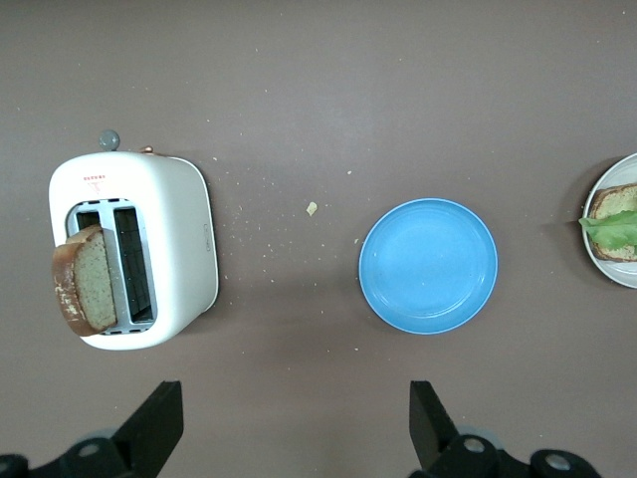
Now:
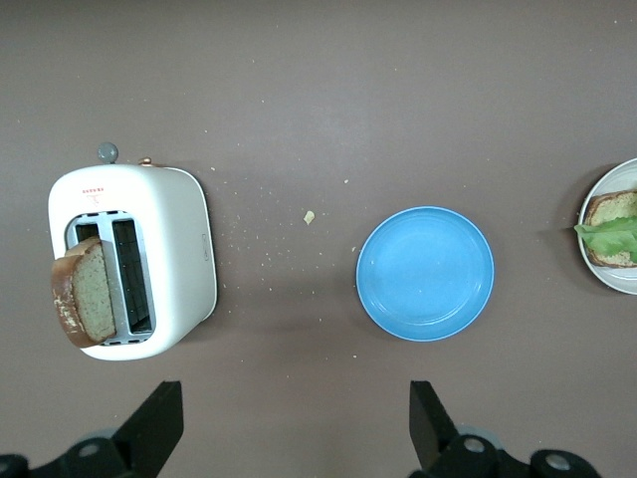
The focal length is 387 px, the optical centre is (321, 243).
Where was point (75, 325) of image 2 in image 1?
[76, 313]
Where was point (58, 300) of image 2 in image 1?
[59, 287]
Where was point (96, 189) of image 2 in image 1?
[97, 176]
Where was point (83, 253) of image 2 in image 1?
[84, 241]
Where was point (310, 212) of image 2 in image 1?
[312, 203]
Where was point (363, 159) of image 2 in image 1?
[367, 150]
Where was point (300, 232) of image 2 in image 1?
[302, 223]
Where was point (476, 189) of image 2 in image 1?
[480, 182]
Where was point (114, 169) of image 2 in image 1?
[116, 157]
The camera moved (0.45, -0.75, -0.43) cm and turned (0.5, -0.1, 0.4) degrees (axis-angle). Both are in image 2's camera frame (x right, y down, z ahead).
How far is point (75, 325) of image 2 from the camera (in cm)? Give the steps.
Same point in image 1: (76, 313)
Lens distortion: small
Corrected for the turn = (76, 313) rotated by (-0.5, 0.1, -0.4) degrees = (77, 318)
Disparity in y = 318 − 325 = -7 px, too small to triangulate
Depth ≈ 37.1 cm
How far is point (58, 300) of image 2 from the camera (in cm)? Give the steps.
Same point in image 1: (59, 287)
Lens distortion: small
Corrected for the turn = (59, 287) rotated by (-0.5, 0.1, -0.4) degrees = (60, 292)
Disparity in y = 292 − 300 = -8 px, too small to triangulate
Depth ≈ 36.2 cm
